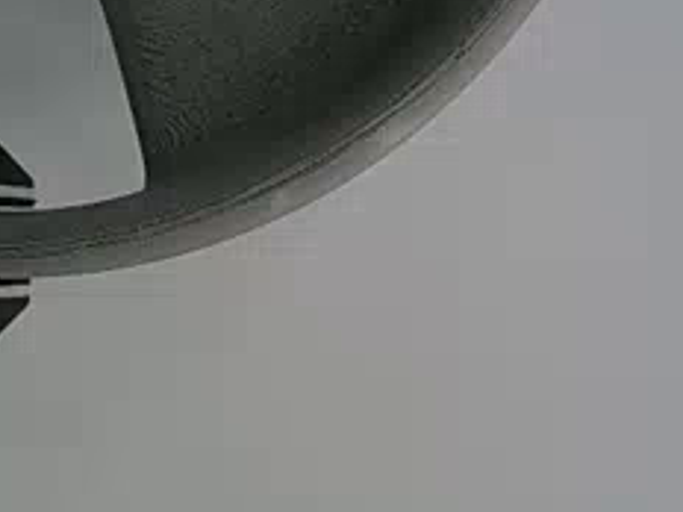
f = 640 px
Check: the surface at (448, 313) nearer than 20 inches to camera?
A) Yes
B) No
A) Yes

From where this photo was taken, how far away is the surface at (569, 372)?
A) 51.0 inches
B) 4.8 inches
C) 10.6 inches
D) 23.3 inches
C) 10.6 inches

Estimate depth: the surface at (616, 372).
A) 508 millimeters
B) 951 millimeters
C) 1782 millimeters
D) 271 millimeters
D) 271 millimeters

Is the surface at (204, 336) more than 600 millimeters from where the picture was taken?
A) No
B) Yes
A) No

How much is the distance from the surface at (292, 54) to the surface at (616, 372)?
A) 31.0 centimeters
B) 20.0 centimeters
B) 20.0 centimeters

